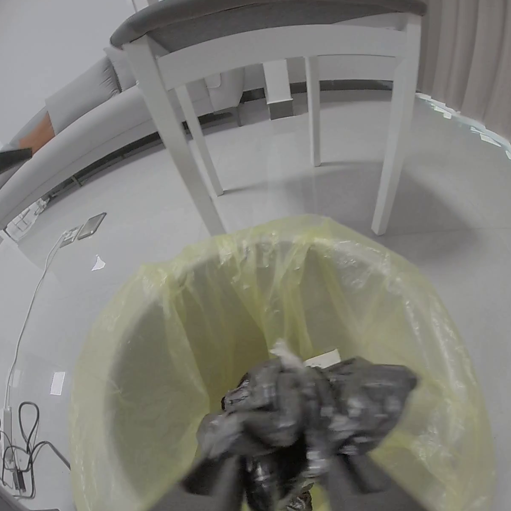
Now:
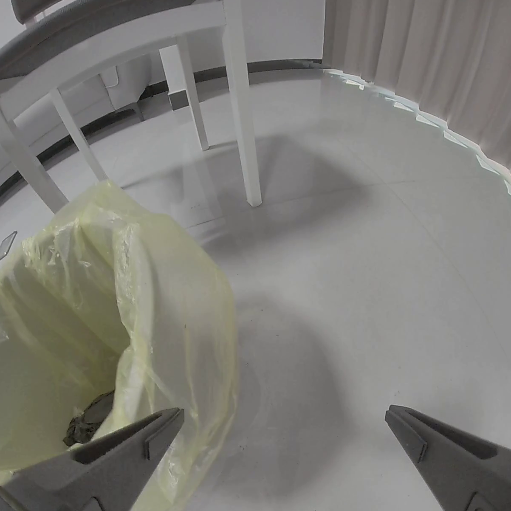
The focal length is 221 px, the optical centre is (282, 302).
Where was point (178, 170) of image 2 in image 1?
[293, 183]
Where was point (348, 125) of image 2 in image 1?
[449, 159]
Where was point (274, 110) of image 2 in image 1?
[375, 133]
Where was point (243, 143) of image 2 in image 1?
[388, 174]
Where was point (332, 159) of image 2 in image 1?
[443, 195]
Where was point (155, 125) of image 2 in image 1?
[255, 133]
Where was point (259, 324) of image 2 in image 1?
hidden
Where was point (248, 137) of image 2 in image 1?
[395, 170]
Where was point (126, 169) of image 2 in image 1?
[232, 173]
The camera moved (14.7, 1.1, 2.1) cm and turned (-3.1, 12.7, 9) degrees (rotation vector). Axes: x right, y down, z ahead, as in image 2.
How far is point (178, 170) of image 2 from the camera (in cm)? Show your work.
Same point in image 1: (293, 183)
Lens distortion: too large to triangulate
Depth ≈ 56.9 cm
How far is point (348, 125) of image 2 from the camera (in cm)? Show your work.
Same point in image 1: (449, 159)
Lens distortion: too large to triangulate
Depth ≈ 69.7 cm
